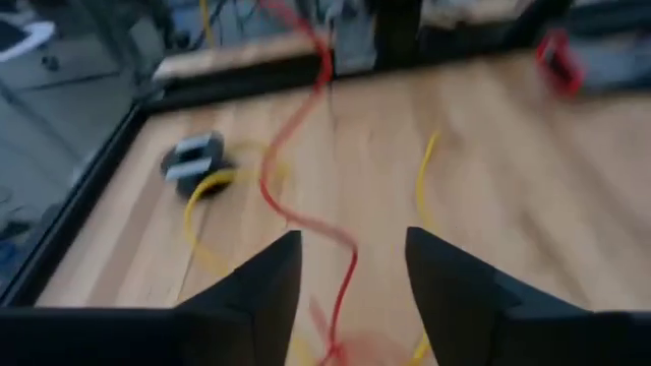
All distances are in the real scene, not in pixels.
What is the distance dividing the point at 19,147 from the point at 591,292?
270.4cm

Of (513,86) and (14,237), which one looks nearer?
(513,86)

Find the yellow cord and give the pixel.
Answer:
(190, 215)

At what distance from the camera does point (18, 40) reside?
1.217 meters

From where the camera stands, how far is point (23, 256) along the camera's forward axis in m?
0.301

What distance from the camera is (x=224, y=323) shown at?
0.140 feet

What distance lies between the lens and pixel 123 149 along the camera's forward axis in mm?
413

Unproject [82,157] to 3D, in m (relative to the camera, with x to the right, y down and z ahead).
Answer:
(-1.320, -0.157, 1.756)

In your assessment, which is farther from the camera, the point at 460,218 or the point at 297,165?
the point at 297,165

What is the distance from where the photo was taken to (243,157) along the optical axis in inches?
14.35

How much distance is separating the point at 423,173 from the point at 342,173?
76 millimetres

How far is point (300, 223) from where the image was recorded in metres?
0.289

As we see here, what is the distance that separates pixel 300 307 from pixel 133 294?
0.479 ft

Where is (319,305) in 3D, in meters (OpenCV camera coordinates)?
(-0.006, 0.086, 0.237)

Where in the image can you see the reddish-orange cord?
[267,172]

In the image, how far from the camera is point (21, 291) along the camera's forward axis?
0.920 feet

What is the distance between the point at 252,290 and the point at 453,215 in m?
0.234

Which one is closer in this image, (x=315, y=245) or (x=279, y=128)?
(x=315, y=245)

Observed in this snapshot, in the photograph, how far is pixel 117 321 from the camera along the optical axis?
0.033 meters
